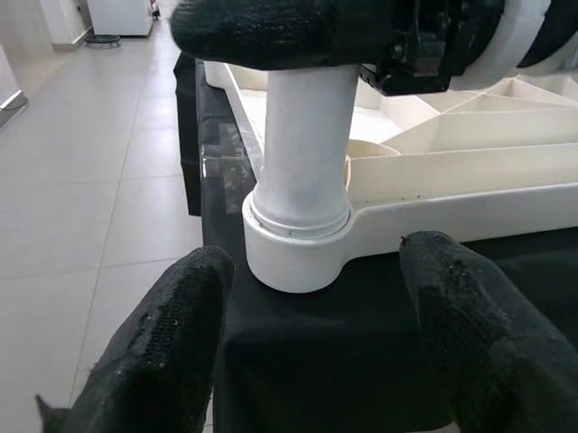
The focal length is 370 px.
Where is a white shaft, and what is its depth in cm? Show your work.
Location: (300, 196)
Endpoints: (265, 148), (345, 153)
Size in pixels = √((345 − 265)² + (153 − 148)²) = 80 px
Actual size ≈ 3.5 cm
Distance from the camera = focal length × actual size / size in pixels = 370 × 3.5 / 80 = 16.2 cm
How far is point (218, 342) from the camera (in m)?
0.085
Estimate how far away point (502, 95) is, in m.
0.423
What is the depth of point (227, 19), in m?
0.087
